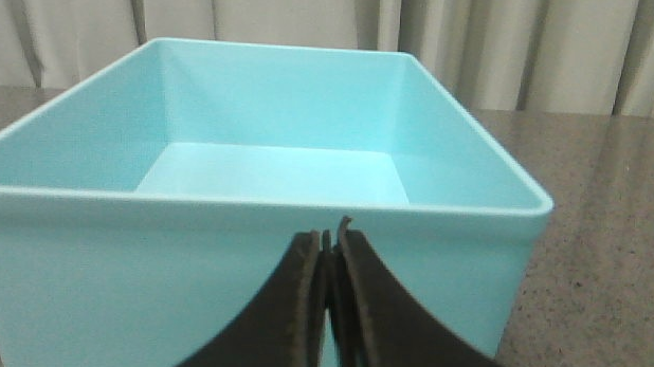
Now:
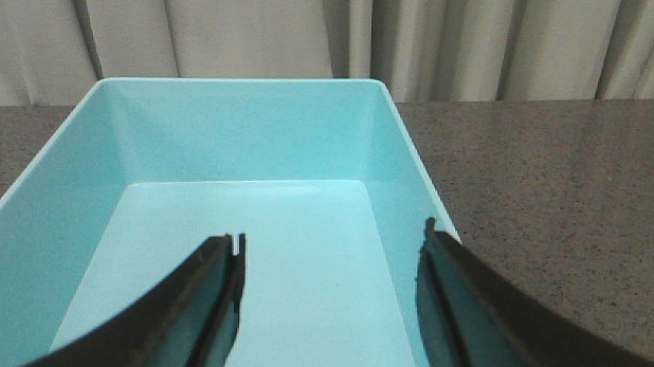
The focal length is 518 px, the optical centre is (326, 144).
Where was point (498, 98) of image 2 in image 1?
[519, 108]
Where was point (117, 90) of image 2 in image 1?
[168, 49]
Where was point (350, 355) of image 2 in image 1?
hidden
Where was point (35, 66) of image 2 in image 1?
[89, 50]
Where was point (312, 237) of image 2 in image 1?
[342, 188]
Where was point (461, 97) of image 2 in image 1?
[484, 105]
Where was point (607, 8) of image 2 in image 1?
[623, 22]
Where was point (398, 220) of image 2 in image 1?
[426, 160]
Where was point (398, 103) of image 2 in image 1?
hidden
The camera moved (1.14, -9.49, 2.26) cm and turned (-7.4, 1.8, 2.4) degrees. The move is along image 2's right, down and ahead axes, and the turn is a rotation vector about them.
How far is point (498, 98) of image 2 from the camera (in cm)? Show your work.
Same point in image 1: (519, 108)
Lens distortion: small
Without the rotation = (519, 108) rotated by (7.4, -1.8, -2.4) degrees = (501, 33)
Shift in y = 33 - 98 = -65 px
Pixels from centre = 33 - 144 = -111 px
Depth = (focal length * move down - pixels from centre * move ahead) / shift = (518 * (-9.49) - (-111) * 2.26) / (-65) = (-4915.82 - (-250.86)) / (-65) = -4664.96 / (-65) = 71.8 cm
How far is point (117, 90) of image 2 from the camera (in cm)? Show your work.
Same point in image 1: (168, 49)
Lens distortion: small
Without the rotation = (168, 49) rotated by (7.4, -1.8, -2.4) degrees = (139, -16)
Shift in y = -16 - 90 = -106 px
Pixels from centre = -16 - 144 = -160 px
Depth = (focal length * move down - pixels from centre * move ahead) / shift = (518 * (-9.49) - (-160) * 2.26) / (-106) = (-4915.82 - (-361.6)) / (-106) = -4554.22 / (-106) = 43.0 cm
